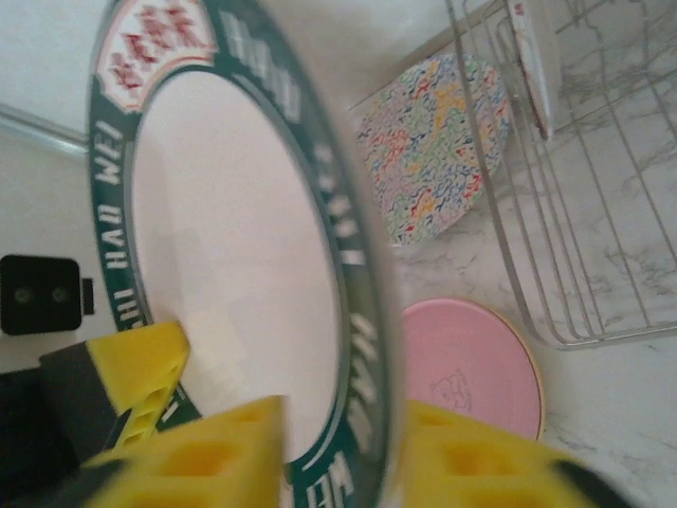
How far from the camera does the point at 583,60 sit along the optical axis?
1.362ft

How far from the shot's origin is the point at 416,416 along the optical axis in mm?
80

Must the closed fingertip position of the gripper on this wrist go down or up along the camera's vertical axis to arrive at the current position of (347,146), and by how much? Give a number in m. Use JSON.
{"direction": "up", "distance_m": 0.055}

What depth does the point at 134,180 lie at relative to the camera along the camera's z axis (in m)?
0.172

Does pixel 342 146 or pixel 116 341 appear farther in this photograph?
pixel 116 341

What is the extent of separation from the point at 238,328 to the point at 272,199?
0.173 feet

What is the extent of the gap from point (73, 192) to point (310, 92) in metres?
0.874

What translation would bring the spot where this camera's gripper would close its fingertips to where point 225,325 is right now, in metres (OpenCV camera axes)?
(-0.041, -0.012, 0.057)

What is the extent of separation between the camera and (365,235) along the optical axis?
2.82 inches

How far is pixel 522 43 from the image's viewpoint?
42.4 centimetres

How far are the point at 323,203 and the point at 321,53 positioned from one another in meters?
0.573

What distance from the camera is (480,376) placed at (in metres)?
0.416

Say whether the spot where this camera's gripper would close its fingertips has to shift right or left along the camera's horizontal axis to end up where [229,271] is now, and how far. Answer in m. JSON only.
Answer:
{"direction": "left", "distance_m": 0.038}

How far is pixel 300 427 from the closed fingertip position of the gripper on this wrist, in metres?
0.026

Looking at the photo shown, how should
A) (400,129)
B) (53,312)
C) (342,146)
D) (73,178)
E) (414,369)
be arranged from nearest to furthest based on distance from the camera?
(342,146), (53,312), (414,369), (400,129), (73,178)

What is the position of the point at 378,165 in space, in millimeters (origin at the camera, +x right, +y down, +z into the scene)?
(56, -130, 589)

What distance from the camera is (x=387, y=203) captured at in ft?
1.829

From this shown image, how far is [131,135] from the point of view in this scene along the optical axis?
161 mm

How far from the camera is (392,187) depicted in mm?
557

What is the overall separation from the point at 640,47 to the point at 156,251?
1.478ft

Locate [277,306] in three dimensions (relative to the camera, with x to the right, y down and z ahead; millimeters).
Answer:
(-18, 14, 123)

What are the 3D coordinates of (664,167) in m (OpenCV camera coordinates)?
(0.273, -0.075, 0.344)

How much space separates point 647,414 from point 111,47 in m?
0.409

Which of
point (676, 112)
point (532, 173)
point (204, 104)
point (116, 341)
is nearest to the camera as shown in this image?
point (204, 104)

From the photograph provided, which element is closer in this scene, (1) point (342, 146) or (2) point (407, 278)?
(1) point (342, 146)

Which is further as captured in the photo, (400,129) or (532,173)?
(400,129)
